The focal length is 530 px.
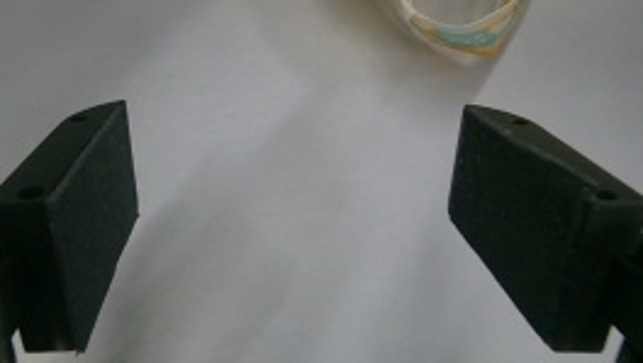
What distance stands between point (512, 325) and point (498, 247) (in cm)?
6.3

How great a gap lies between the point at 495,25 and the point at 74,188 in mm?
147

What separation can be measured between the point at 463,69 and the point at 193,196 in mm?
104

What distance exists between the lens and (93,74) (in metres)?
0.14

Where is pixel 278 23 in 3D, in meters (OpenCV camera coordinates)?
(-0.014, -0.052, 0.170)

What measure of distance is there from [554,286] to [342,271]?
0.216ft

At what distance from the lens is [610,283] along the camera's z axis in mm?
83

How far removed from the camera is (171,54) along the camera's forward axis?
15.4cm

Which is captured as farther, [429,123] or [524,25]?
[524,25]

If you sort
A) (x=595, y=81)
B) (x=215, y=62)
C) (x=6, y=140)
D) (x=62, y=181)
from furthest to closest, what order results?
1. (x=595, y=81)
2. (x=215, y=62)
3. (x=6, y=140)
4. (x=62, y=181)

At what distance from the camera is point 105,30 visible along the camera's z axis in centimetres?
15.0

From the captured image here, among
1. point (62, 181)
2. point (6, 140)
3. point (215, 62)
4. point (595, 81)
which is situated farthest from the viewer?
point (595, 81)

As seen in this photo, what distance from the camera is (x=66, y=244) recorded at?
0.233 feet

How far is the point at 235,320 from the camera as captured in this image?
129 millimetres

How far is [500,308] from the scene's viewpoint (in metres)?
0.15

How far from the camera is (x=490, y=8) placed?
0.666 feet

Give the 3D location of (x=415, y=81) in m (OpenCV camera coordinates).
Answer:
(0.030, -0.033, 0.177)

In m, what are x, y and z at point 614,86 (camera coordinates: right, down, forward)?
(0.105, -0.035, 0.203)

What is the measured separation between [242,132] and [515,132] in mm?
80

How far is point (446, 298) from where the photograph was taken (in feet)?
0.49

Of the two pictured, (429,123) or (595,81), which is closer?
(429,123)

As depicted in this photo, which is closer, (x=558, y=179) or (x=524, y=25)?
(x=558, y=179)

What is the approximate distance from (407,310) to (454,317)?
13 mm
